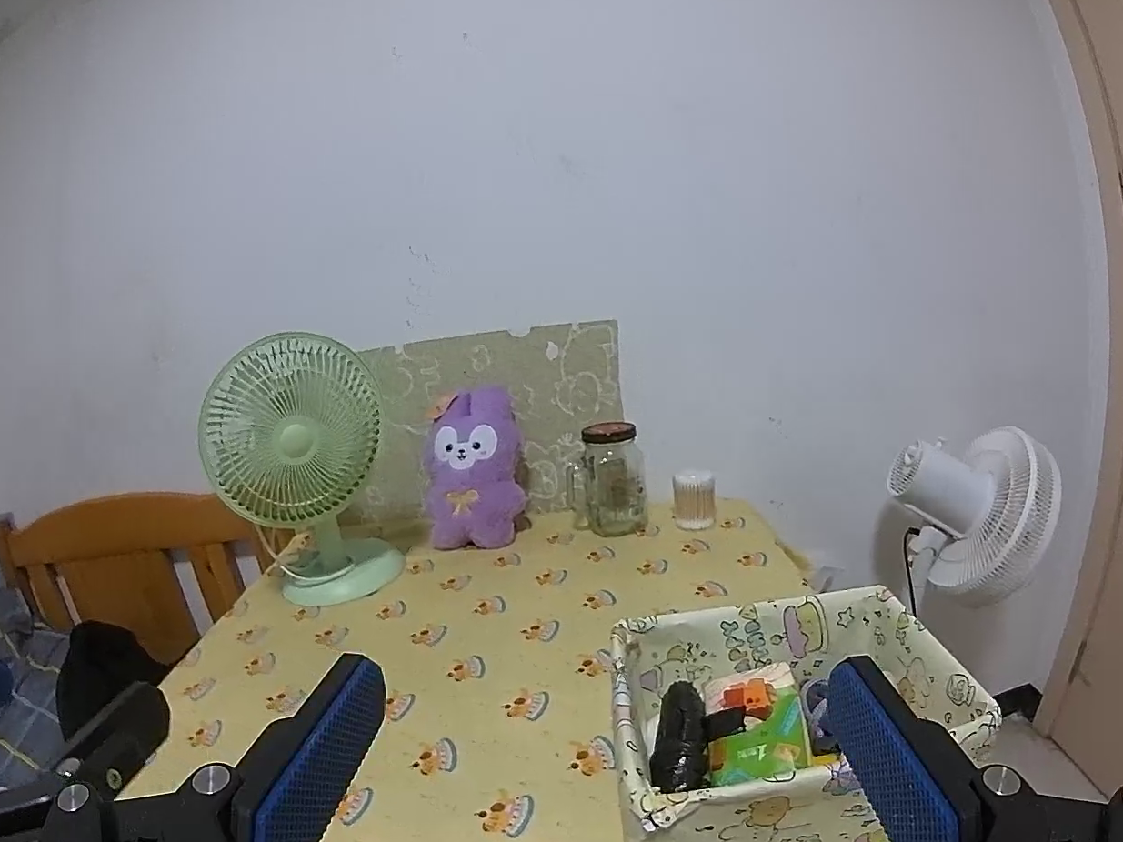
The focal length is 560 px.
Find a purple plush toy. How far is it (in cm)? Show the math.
Pixel: (474, 499)
Endpoints: (472, 389), (477, 545)
Apparent size = √((477 − 472)² + (545 − 389)²) = 156 px
Real size ≈ 22.1 cm
Depth = focal length × real size / apparent size = 560 × 22.1 / 156 = 79.3 cm
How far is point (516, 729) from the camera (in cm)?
40.2
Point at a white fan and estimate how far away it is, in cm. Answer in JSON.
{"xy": [989, 504], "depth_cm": 68.5}
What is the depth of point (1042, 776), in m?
0.935
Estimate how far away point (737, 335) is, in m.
0.793
